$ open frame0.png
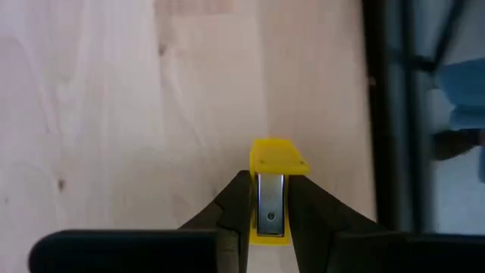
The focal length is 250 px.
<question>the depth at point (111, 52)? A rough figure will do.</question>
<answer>Estimated at 11 centimetres.</answer>
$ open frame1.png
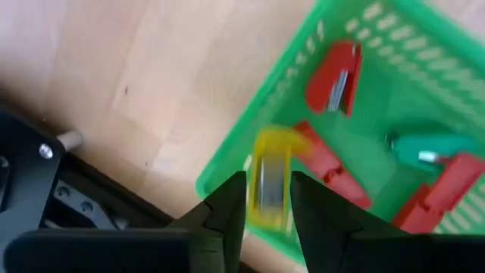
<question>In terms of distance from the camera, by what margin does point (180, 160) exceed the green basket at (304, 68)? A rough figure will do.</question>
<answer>4 centimetres.</answer>
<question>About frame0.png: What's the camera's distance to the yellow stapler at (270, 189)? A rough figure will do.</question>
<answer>The yellow stapler at (270, 189) sits about 9 centimetres away.</answer>
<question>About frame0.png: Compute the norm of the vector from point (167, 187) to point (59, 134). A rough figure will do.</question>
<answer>They're about 6 centimetres apart.</answer>
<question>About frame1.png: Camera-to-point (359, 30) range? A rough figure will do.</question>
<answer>I'd estimate 13 centimetres.</answer>
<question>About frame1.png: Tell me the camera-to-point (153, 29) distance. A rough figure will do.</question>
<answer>Maybe 15 centimetres.</answer>
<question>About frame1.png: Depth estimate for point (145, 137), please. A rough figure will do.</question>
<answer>Its depth is about 18 centimetres.</answer>
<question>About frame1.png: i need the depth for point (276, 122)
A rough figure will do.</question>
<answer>The depth is 16 centimetres.</answer>
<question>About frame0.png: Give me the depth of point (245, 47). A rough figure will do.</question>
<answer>Close to 12 centimetres.</answer>
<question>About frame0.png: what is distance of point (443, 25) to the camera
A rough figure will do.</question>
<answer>Depth: 11 centimetres.</answer>
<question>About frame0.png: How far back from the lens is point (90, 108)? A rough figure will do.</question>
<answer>That's 11 centimetres.</answer>
